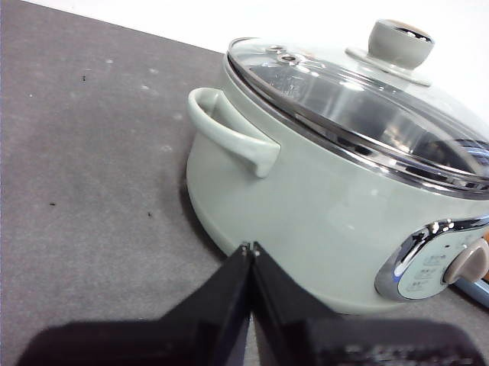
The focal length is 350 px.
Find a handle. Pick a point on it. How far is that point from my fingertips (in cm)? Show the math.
Where the fingertips would meet: pixel (250, 253), depth ≈ 13.3 cm
Handle: pixel (240, 137), depth ≈ 19.3 cm
Ahead = object depth - fingertip depth = 19.3 - 13.3 = 6.0 cm
Right of the fingertips ≈ -0.5 cm
Down from the fingertips ≈ -5.2 cm
Distance = sqrt(ahead^2 + right^2 + down^2) = sqrt(6.0^2 + (-0.5)^2 + (-5.2)^2) = 8.0 cm
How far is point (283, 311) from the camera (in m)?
0.081
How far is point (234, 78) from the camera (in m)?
0.231
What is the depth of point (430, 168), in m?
0.188
